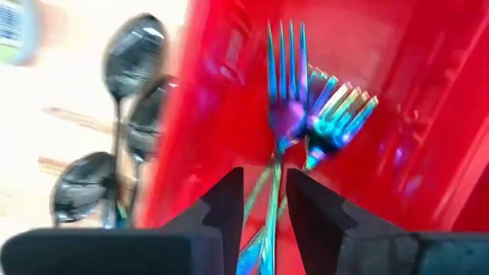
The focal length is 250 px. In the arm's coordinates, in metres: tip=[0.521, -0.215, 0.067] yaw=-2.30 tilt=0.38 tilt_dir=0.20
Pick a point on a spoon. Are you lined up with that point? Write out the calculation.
Spoon: pixel (80, 186)
Where the gripper would land: (289, 147)
Offset right in the picture ≈ -0.185 m
Offset up in the picture ≈ -0.045 m
Picture right, in the arm's axes = (cos(yaw), sin(yaw)) = (cos(-2.30), sin(-2.30)) = (-0.666, -0.746)
Picture up, in the arm's axes = (-sin(yaw), cos(yaw)) = (0.746, -0.666)
Move = offset right × picture right + offset up × picture up = -0.185 × (-0.666, -0.746) + (-0.045) × (0.746, -0.666) = (0.090, 0.168) m
Goal = tip + move = (0.521, -0.215) + (0.090, 0.168) = (0.611, -0.047) m
Distance to move = √(0.090² + 0.168²) = 0.191 m
Lined up (within 0.02 m)? 0.191 ≥ 0.02, so no
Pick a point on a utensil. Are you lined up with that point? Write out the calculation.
Utensil: pixel (143, 124)
Where the gripper would land: (289, 147)
Offset right in the picture ≈ -0.119 m
Offset up in the picture ≈ 0.013 m
Picture right, in the arm's axes = (cos(yaw), sin(yaw)) = (cos(-2.30), sin(-2.30)) = (-0.666, -0.746)
Picture up, in the arm's axes = (-sin(yaw), cos(yaw)) = (0.746, -0.666)
Move = offset right × picture right + offset up × picture up = -0.119 × (-0.666, -0.746) + 0.013 × (0.746, -0.666) = (0.089, 0.080) m
Goal = tip + move = (0.521, -0.215) + (0.089, 0.080) = (0.610, -0.135) m
Distance to move = √(0.089² + 0.080²) = 0.120 m
Lined up (within 0.02 m)? 0.120 ≥ 0.02, so no
